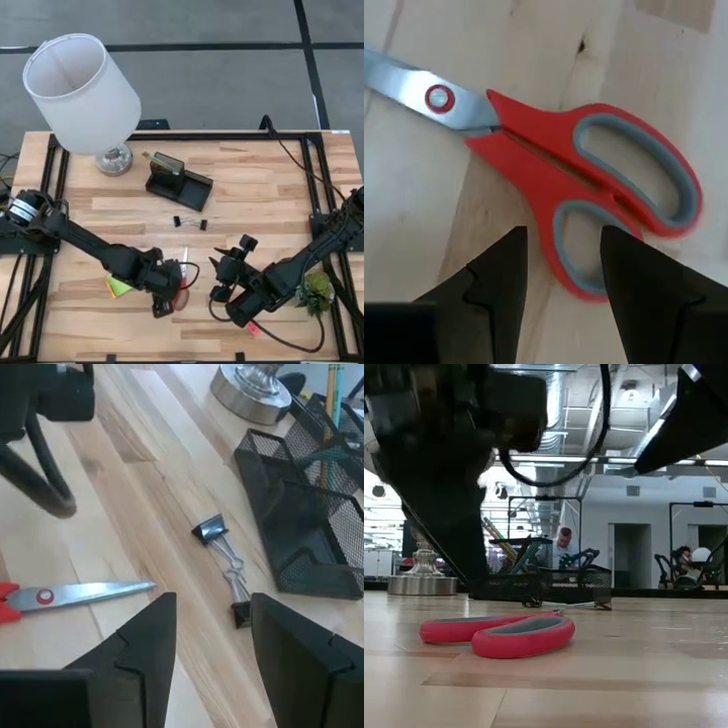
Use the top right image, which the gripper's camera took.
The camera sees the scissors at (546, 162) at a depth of 13 cm.
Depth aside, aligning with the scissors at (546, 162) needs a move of 1 cm to the left and 2 cm up.
